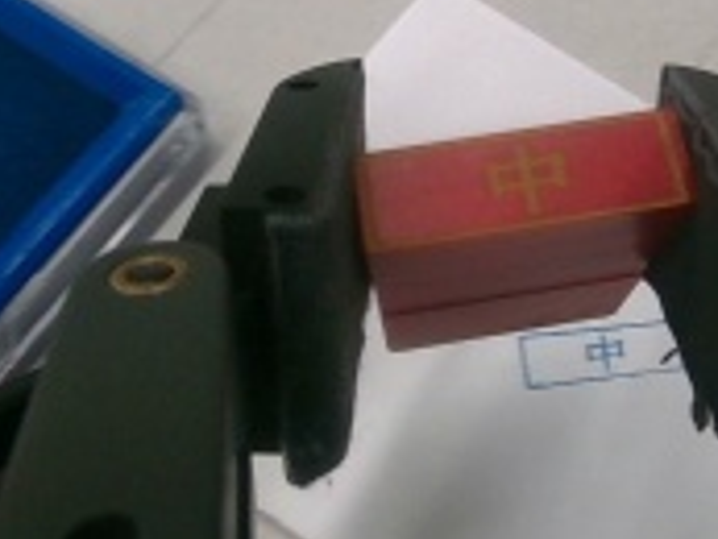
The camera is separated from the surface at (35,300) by 16.0 centimeters.
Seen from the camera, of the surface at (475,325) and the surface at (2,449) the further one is the surface at (475,325).
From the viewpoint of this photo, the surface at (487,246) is 9.4 centimeters away.
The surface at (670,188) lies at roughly 9.3 centimeters from the camera.
